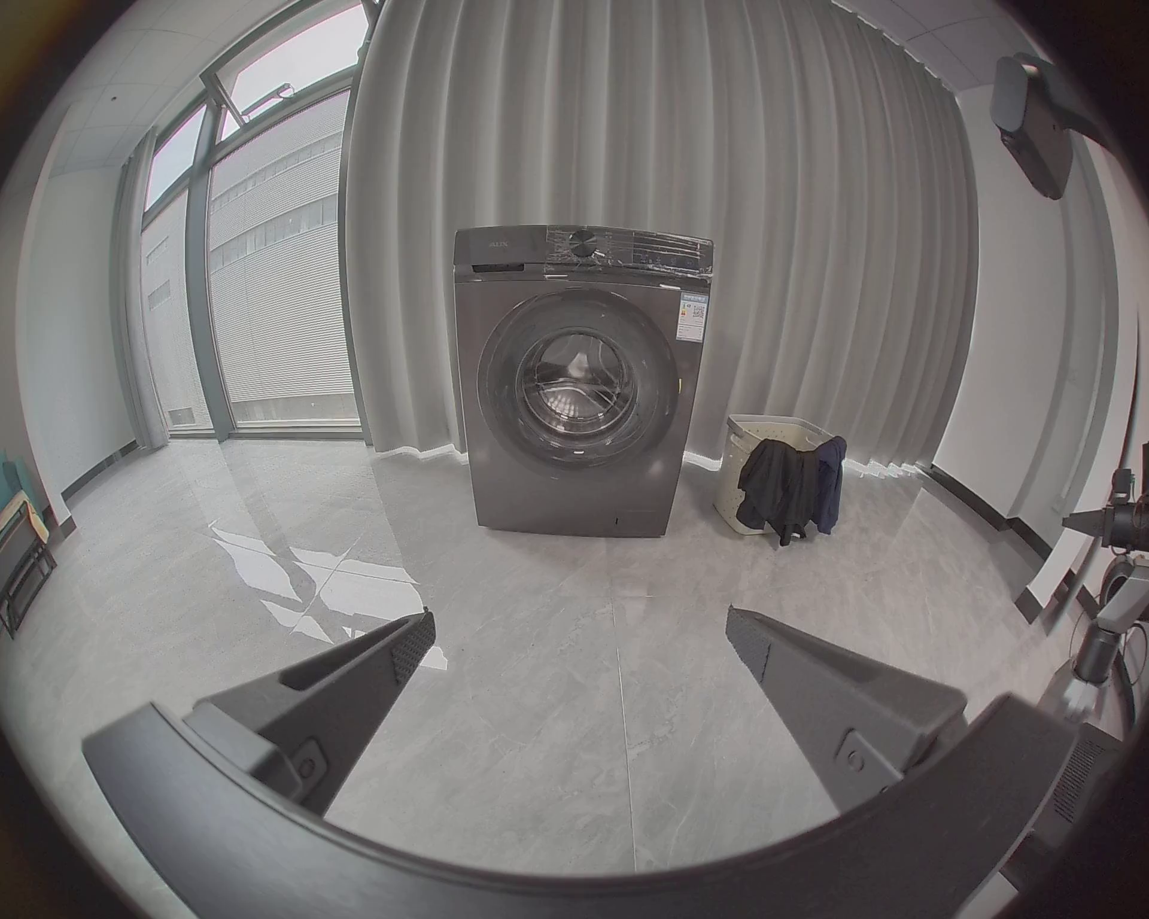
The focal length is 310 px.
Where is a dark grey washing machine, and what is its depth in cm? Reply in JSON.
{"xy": [580, 326], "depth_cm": 68.1}
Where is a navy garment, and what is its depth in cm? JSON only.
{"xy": [832, 451], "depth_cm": 80.9}
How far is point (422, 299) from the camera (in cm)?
113.2
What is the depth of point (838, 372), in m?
1.196
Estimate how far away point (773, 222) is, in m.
0.933
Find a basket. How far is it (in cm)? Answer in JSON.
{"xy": [780, 429], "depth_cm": 106.2}
